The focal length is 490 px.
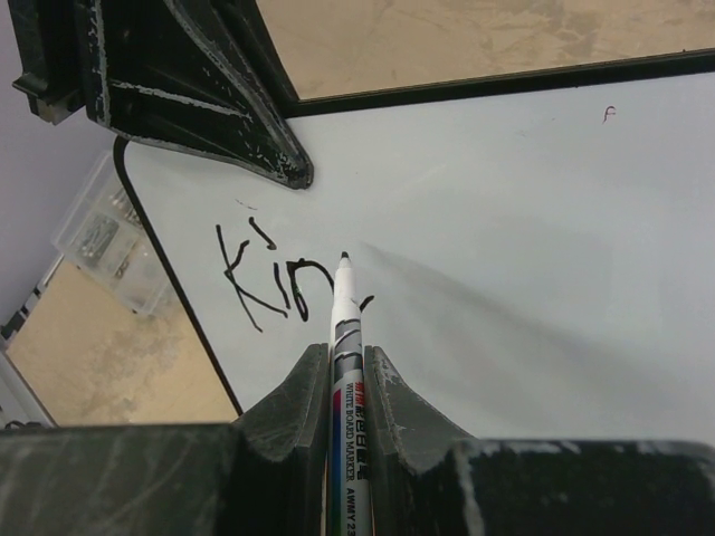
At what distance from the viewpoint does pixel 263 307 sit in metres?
0.258

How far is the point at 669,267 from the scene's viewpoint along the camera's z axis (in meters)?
0.173

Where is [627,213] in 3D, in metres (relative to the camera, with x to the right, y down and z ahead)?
(0.093, -0.019, 0.167)

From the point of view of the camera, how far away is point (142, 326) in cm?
52.8

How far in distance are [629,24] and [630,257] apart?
33.5cm

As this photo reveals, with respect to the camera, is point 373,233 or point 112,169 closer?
point 373,233

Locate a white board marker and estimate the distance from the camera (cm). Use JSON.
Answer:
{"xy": [343, 334], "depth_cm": 14.9}

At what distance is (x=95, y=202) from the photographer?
0.590 meters

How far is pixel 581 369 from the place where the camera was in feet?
0.692

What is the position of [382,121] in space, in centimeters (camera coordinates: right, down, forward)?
(0.9, -5.4, 17.9)

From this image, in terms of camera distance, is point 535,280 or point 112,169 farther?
point 112,169

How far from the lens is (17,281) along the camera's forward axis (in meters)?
0.650

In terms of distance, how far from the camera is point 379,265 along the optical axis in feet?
0.708

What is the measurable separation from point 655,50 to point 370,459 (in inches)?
17.26

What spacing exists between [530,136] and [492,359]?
0.347 feet

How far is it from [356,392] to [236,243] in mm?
137

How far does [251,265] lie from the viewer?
24.3 centimetres

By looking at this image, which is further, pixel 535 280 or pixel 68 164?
pixel 68 164
